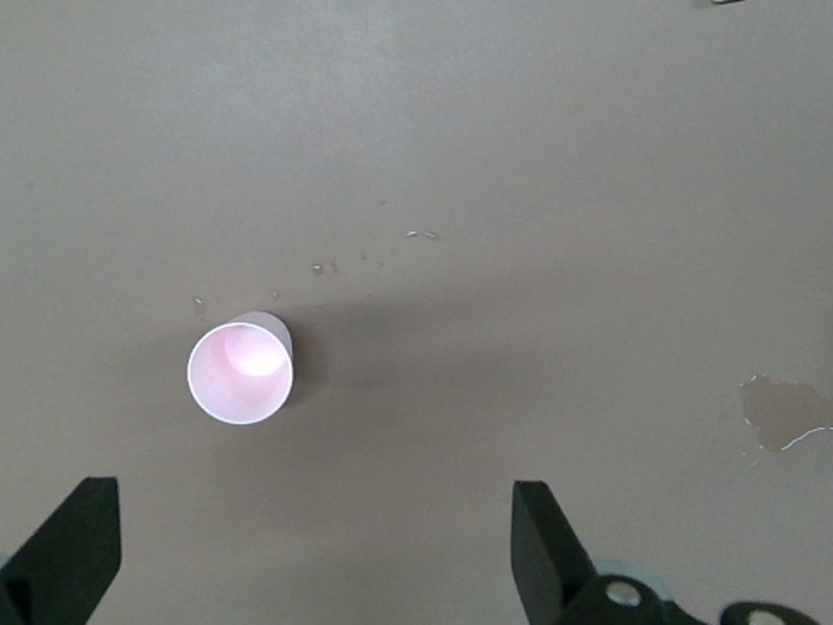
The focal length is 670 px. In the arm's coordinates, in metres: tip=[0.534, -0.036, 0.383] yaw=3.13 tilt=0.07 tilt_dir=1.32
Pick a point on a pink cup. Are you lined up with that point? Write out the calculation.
Pink cup: at (239, 366)
Spot straight below the gripper: (356, 247)
Error right in the picture: about -0.101 m
Error up in the picture: about -0.098 m
Picture right, in the arm's axes = (cos(yaw), sin(yaw)) = (cos(3.13), sin(3.13)) = (-1.000, 0.012)
Picture up, in the arm's axes = (-sin(yaw), cos(yaw)) = (-0.012, -1.000)
Move = error right * picture right + error up * picture up = -0.101 * (-1.000, 0.012) + (-0.098) * (-0.012, -1.000) = (0.102, 0.097) m
New position = tip + move = (0.534, -0.036) + (0.102, 0.097) = (0.636, 0.061) m
Distance to move = sqrt(0.102^2 + 0.097^2) = 0.141 m
Lined up (within 0.02 m)? 0.141 >= 0.02, so no
